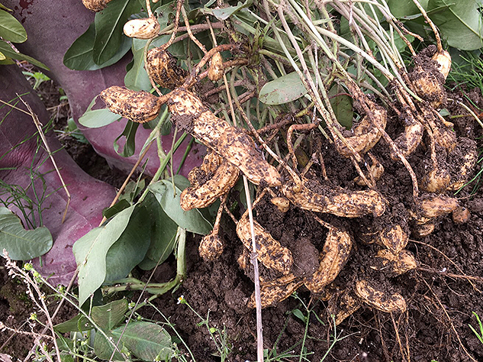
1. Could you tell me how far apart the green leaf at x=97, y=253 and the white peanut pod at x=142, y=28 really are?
12.6 cm.
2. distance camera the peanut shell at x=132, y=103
28.7 cm.
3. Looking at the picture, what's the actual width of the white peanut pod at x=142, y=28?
0.9 cm.
